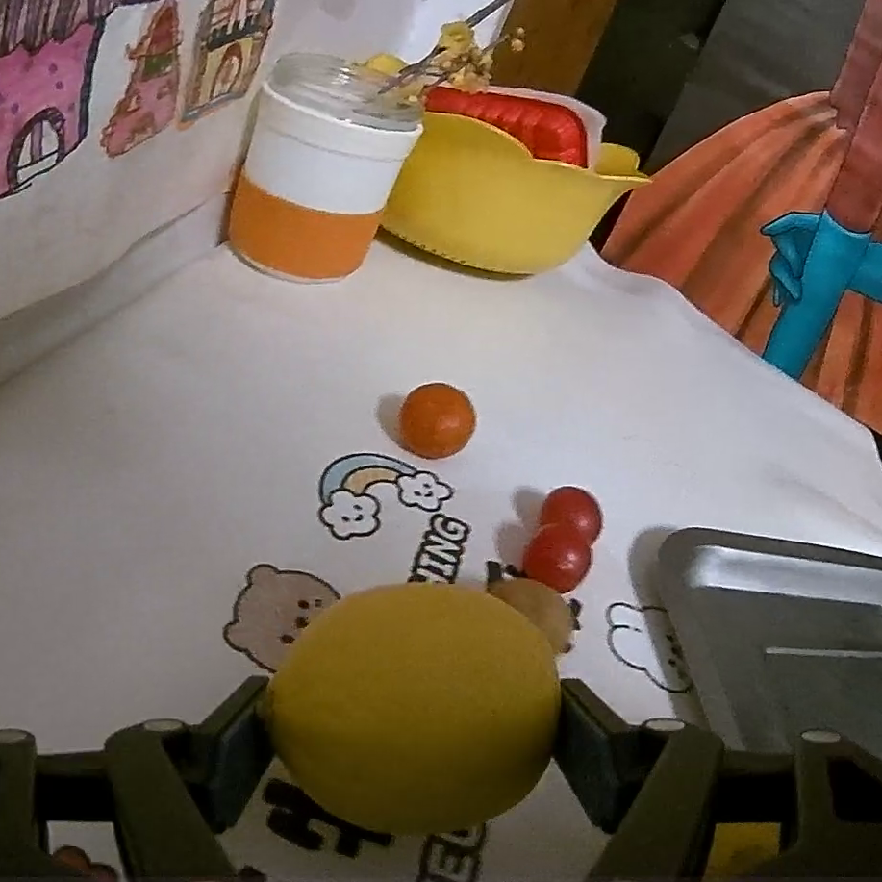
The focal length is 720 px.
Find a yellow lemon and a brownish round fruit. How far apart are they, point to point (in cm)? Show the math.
Yellow lemon: pixel (415, 706), depth ≈ 12.5 cm
Brownish round fruit: pixel (436, 424), depth ≈ 27.0 cm
Gap in the image plane ≈ 7.1 cm
Depth gap = 27.0 − 12.5 = 14.5 cm
Distance = √(gap in the image plane² + depth gap²) = √(7.1² + 14.5²) = 16.1 cm
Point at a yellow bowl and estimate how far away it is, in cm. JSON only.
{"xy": [473, 198], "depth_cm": 37.6}
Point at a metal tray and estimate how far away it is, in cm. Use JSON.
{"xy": [793, 637], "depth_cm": 27.5}
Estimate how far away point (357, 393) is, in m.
0.298
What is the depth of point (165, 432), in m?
0.240
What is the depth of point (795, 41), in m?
0.565
